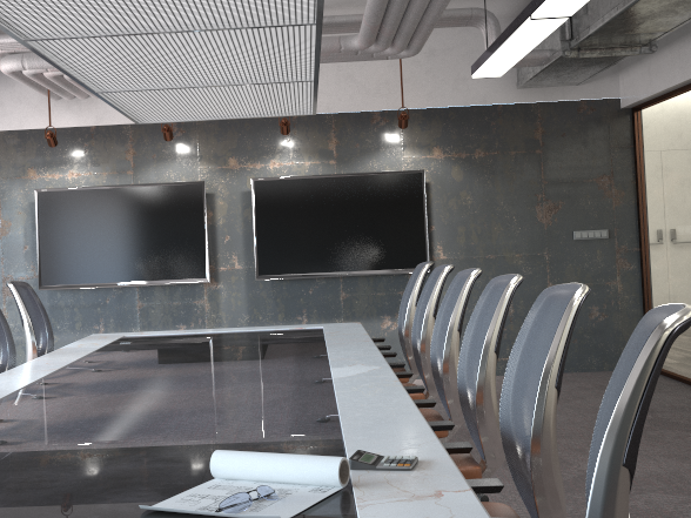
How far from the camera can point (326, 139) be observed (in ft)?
32.2

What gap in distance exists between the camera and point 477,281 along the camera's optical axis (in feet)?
32.5

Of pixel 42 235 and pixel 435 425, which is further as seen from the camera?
pixel 42 235

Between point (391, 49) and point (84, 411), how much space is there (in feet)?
17.0

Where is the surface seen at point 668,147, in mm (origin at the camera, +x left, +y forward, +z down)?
(-2739, 9104, -957)

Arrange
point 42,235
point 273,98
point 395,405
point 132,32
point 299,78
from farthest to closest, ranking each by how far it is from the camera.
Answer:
point 42,235 > point 273,98 > point 299,78 > point 132,32 > point 395,405

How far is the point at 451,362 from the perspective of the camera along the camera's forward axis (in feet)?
16.0

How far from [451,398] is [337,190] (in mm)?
4988

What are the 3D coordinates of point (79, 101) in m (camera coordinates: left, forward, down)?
(2.54, 9.74, -1.50)

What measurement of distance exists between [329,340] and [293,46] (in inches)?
71.9

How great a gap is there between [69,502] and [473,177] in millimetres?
7801

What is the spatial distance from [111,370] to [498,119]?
227 inches

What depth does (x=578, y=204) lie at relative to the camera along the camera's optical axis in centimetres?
992

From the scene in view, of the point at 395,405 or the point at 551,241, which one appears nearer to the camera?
the point at 395,405

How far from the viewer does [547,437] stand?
2.98 m

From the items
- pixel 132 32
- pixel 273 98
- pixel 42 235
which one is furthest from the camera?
pixel 42 235

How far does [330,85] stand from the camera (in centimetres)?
982

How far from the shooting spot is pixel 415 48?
8.15 meters

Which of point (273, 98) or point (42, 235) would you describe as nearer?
point (273, 98)

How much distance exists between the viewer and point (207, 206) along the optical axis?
979 cm

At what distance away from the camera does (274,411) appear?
11.9ft

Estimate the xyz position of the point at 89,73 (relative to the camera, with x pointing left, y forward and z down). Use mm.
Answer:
(1400, 5593, -1018)

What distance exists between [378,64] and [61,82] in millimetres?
2974
